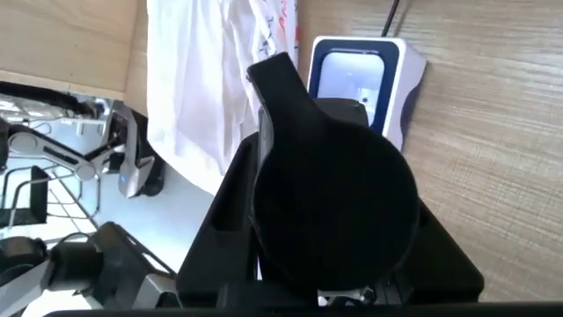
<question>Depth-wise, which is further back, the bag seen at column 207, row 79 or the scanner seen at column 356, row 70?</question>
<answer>the bag</answer>
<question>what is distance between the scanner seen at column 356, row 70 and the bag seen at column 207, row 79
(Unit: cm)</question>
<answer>25.1 centimeters</answer>
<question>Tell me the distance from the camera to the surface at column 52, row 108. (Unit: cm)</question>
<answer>227.6 centimeters</answer>
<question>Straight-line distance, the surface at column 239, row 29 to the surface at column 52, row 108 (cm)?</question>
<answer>256.9 centimeters</answer>
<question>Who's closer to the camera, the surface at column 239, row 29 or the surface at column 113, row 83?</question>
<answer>the surface at column 239, row 29</answer>
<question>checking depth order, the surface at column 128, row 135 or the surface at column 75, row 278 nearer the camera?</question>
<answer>the surface at column 75, row 278</answer>
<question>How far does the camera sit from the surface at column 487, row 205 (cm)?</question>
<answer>24.6 centimeters</answer>
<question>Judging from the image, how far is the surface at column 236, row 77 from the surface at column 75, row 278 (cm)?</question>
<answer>42.8 centimeters</answer>
